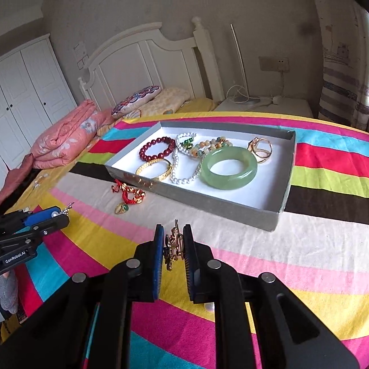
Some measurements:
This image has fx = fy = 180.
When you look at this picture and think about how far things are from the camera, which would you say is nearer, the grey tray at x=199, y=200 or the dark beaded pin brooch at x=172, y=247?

the dark beaded pin brooch

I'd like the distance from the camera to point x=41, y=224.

15.1 cm

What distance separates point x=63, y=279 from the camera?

16.7 cm

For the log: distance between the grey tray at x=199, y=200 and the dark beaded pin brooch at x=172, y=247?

8.4 cm

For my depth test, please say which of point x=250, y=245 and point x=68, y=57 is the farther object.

point x=68, y=57

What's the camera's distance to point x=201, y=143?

29.9 cm

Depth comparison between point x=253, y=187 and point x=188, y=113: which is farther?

point x=188, y=113

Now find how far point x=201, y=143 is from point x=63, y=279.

30.5 cm

